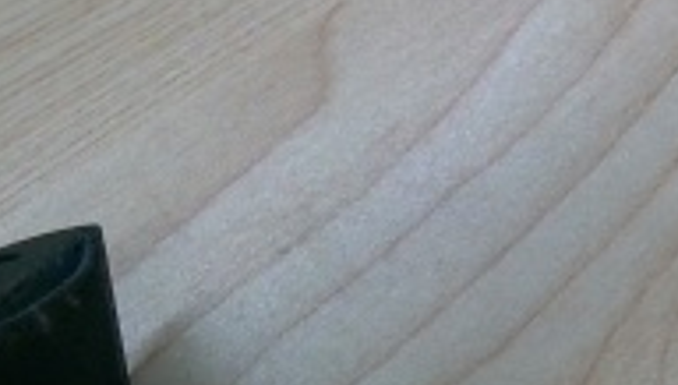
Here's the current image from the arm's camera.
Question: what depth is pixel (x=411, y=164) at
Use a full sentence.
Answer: The range from the camera to pixel (x=411, y=164) is 10.7 cm.

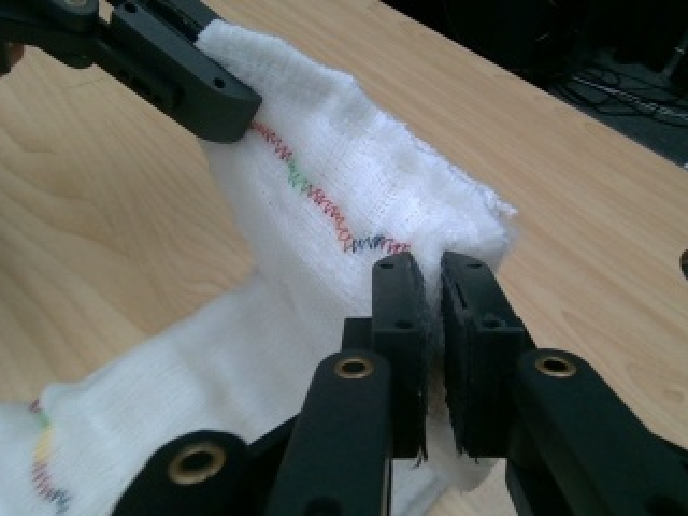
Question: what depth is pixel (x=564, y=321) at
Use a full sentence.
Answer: The range from the camera to pixel (x=564, y=321) is 23.3 cm.

